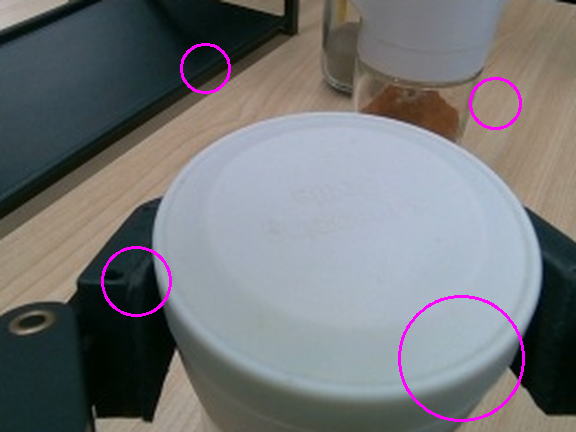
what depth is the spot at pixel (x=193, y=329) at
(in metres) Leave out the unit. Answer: 0.060
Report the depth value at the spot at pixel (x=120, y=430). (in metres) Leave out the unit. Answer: 0.187
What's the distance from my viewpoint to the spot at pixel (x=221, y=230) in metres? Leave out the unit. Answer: 0.071
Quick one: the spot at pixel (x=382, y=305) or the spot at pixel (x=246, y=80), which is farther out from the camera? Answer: spot at pixel (x=246, y=80)
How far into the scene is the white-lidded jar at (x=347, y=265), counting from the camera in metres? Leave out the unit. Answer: 0.066
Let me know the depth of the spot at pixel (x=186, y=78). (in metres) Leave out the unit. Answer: 0.358
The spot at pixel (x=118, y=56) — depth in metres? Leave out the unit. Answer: 0.383
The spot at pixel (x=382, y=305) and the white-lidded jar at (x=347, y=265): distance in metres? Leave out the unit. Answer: 0.008
